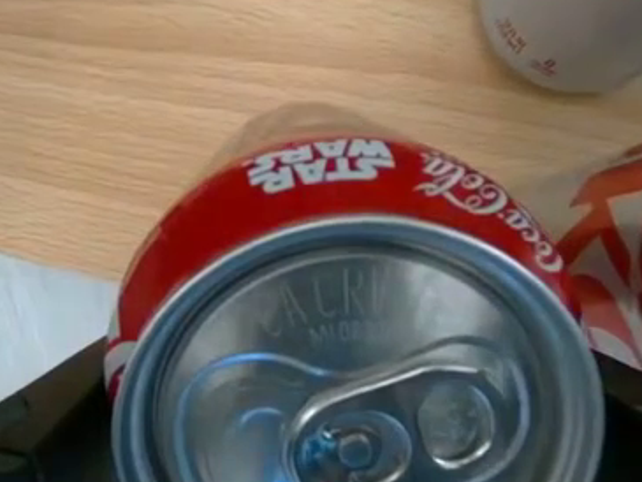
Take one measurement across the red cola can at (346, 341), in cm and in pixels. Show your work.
Real size ≈ 6.1 cm
Edge pixels: (109, 341), (584, 341)
Apparent size = 584 - 109 = 475 px
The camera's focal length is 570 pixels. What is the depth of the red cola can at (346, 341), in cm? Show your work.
Depth = focal length * real size / apparent size = 570 * 6.1 / 475 = 7.3 cm
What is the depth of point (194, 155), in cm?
20.0
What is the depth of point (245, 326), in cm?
7.1
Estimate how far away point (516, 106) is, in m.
0.196
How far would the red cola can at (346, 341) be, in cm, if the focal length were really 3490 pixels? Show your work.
Depth = focal length * real size / apparent size = 3490 * 6.1 / 475 = 44.8 cm
